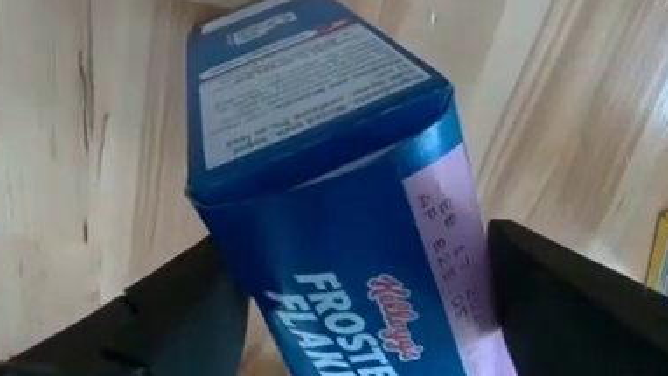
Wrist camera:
depth from camera for the spot at pixel (453, 306)
Report lengths in centimetres. 9.6
How much larger is the depth of the spot at pixel (647, 55) than that of the spot at pixel (270, 175)? Report lengths in centimetres. 14.0
Estimate depth: the spot at pixel (7, 72). Report lengths in centimetres. 19.0
How far does the camera sit from the spot at pixel (590, 149)? Report lengths in centimetres. 23.8
How far off is the spot at pixel (626, 200) from the spot at pixel (628, 221)? Report lengths in centimetres. 1.2
Say whether the spot at pixel (626, 200) is located less than 10 cm from the camera that shot this. Reply YES or NO. NO
Where along the depth axis is the spot at pixel (628, 221), counting from the camera? Report lengths in centimetres. 25.9
Please compute the straight-line distance between the spot at pixel (647, 55) and the spot at pixel (7, 72). Report lengths in centimetres. 23.8
